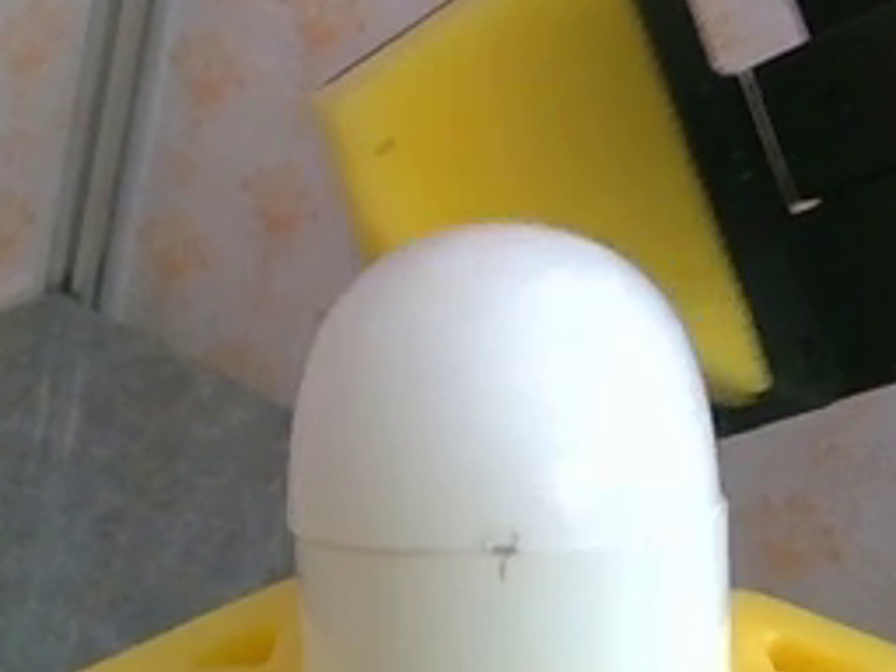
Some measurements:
Query: Does the width of the rounded lid exceed 5 cm? Return JSON.
Result: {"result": false}
